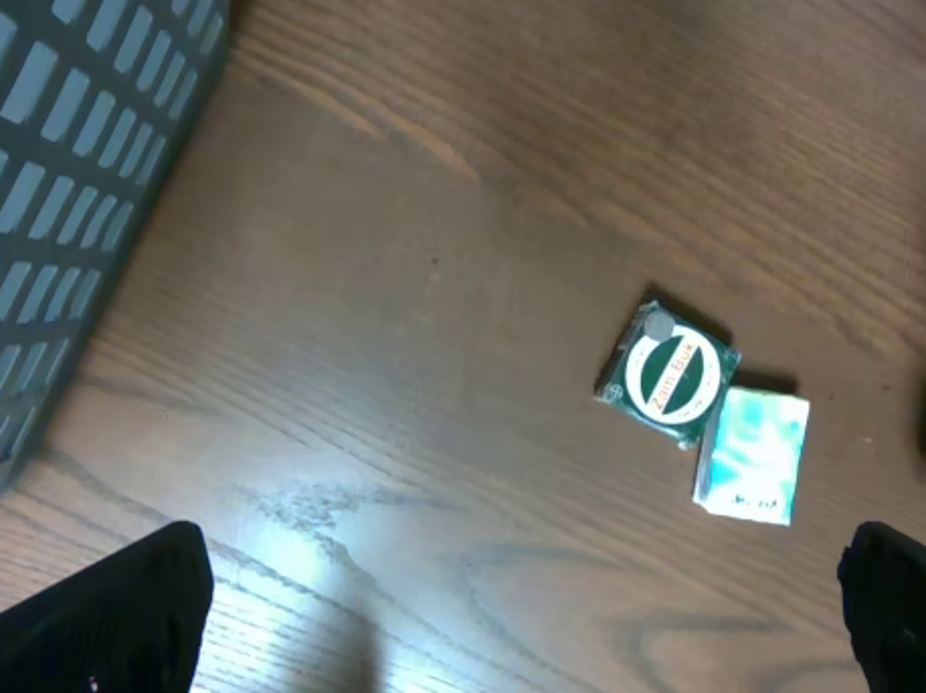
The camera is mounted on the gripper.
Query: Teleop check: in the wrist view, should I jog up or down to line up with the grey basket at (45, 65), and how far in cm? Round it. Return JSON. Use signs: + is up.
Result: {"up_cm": 6}
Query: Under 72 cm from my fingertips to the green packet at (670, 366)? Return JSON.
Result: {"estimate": true}
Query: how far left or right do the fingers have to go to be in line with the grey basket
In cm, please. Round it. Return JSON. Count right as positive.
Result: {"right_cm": -16}
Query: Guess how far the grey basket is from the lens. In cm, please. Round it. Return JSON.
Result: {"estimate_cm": 21}
